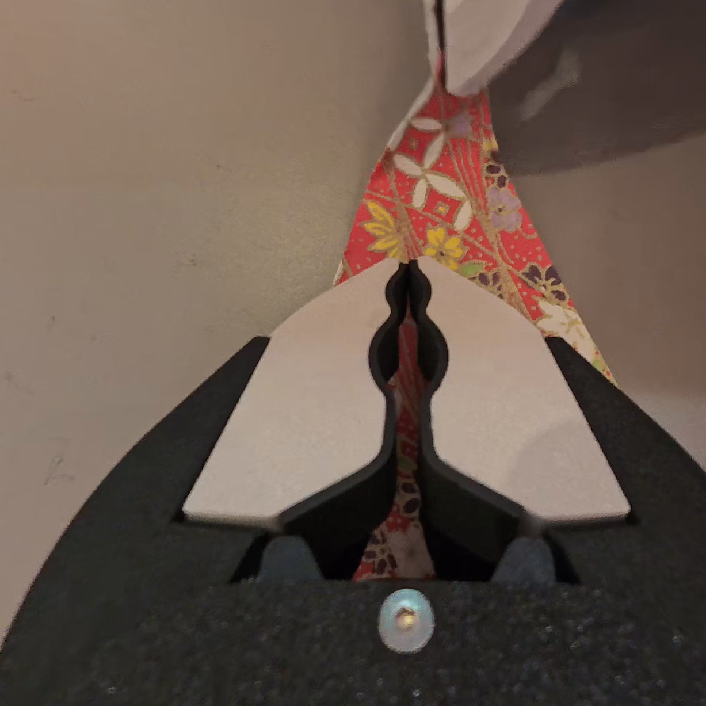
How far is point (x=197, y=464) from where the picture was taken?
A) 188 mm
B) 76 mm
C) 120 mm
B
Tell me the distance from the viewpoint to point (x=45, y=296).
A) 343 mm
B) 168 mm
B
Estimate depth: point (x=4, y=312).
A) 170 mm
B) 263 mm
A
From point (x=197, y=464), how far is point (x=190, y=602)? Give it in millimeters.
20 mm.
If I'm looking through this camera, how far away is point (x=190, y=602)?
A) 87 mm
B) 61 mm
B
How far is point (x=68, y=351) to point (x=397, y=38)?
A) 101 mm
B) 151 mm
B
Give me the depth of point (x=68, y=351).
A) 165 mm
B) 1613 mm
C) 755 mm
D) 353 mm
A
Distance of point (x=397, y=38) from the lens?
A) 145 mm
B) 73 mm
A
